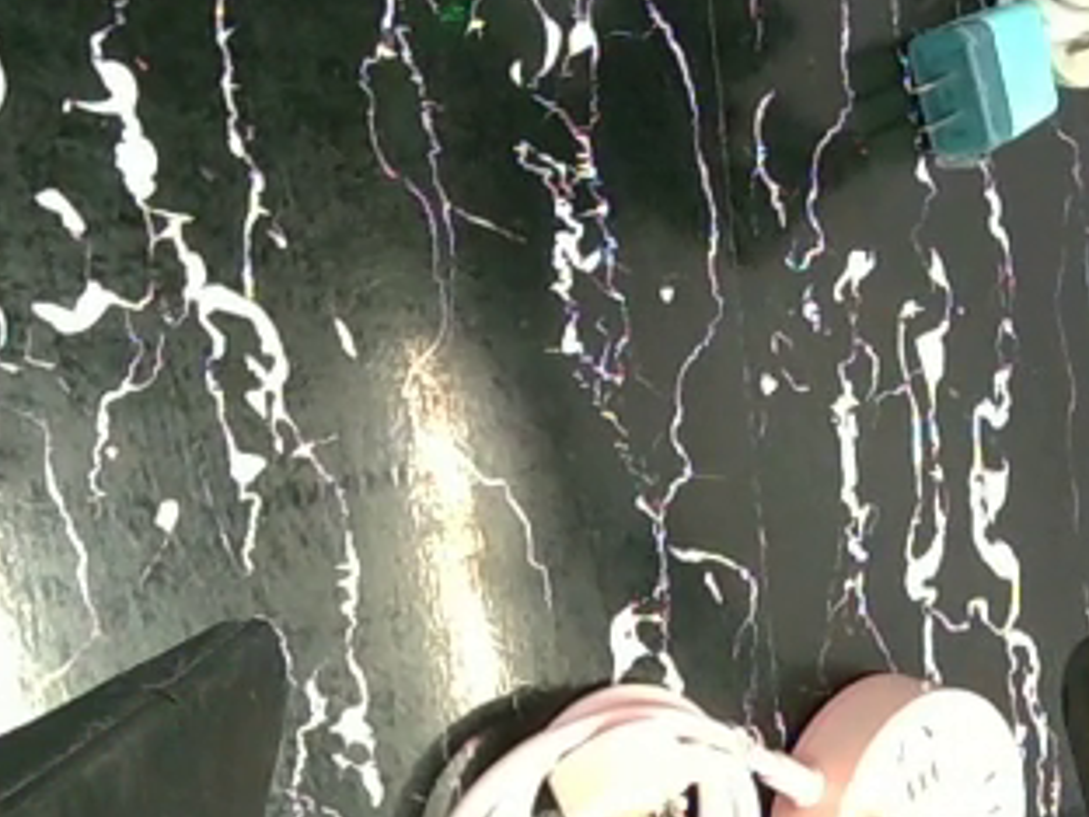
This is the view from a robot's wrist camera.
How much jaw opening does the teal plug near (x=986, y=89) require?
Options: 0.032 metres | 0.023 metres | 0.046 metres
0.046 metres
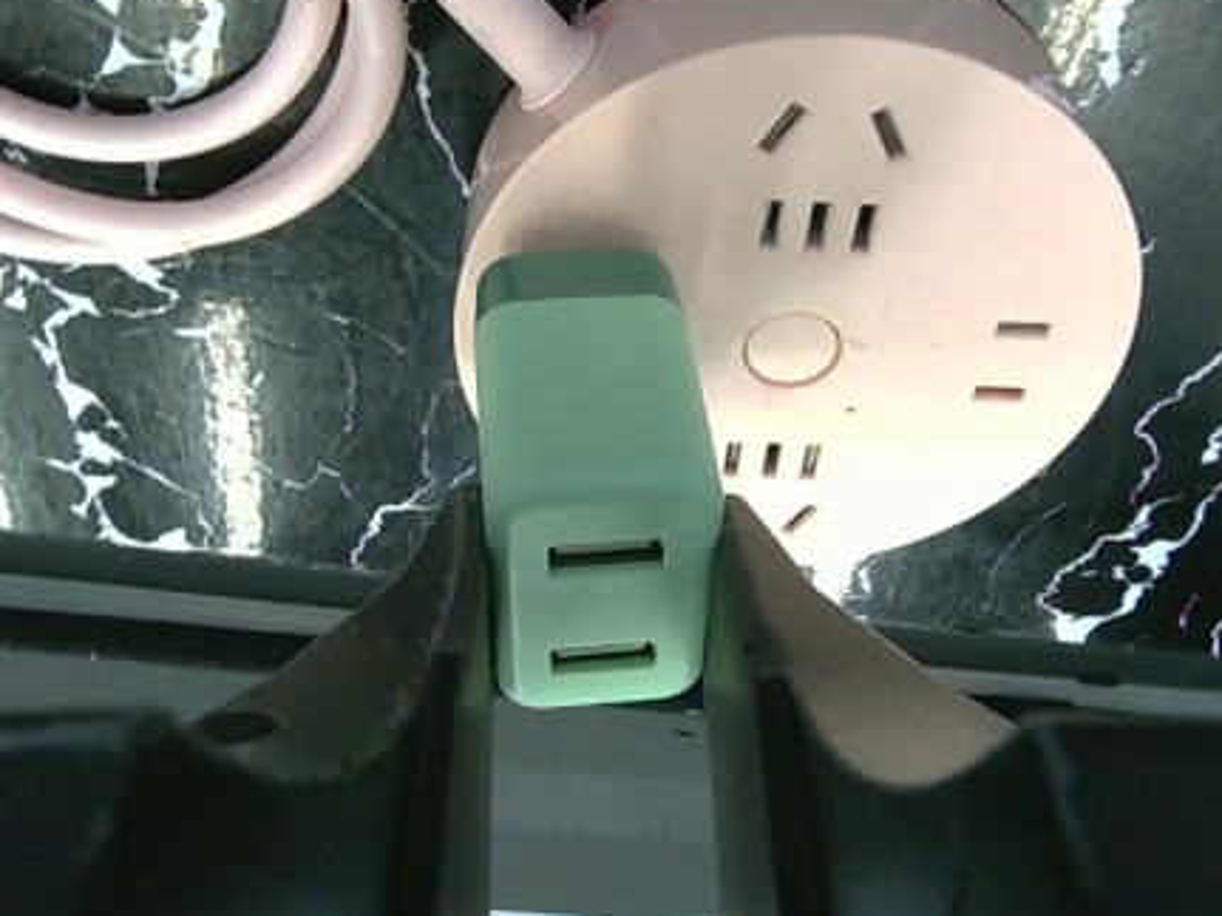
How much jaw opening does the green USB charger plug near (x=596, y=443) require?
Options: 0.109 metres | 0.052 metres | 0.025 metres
0.025 metres
